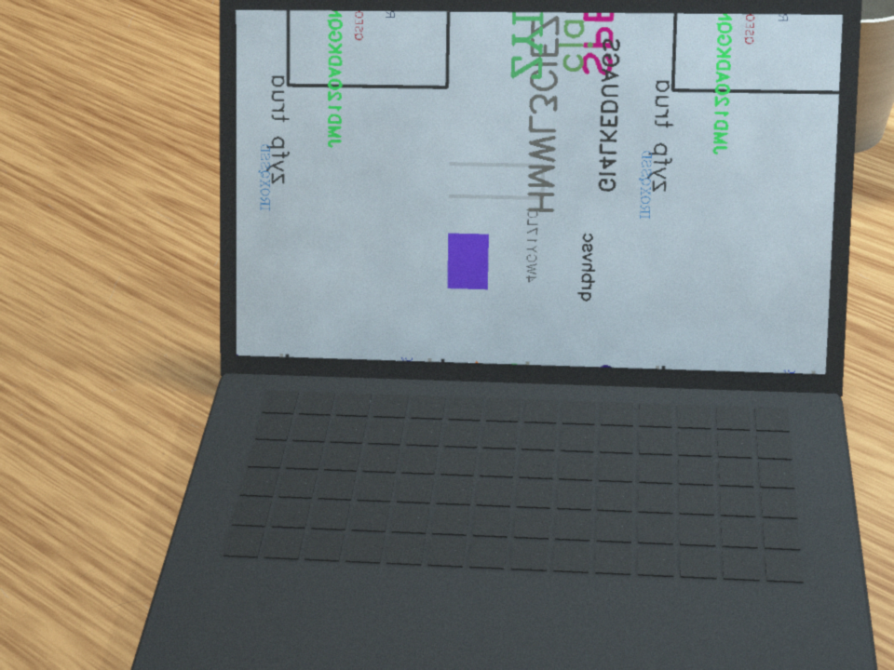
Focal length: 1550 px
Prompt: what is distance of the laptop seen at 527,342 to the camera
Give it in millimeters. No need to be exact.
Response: 792mm

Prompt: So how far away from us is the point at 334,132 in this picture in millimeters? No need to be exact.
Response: 790mm

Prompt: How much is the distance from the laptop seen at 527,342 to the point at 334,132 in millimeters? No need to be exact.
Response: 145mm

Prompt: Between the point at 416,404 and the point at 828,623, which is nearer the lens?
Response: the point at 828,623

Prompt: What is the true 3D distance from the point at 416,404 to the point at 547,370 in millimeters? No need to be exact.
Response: 69mm

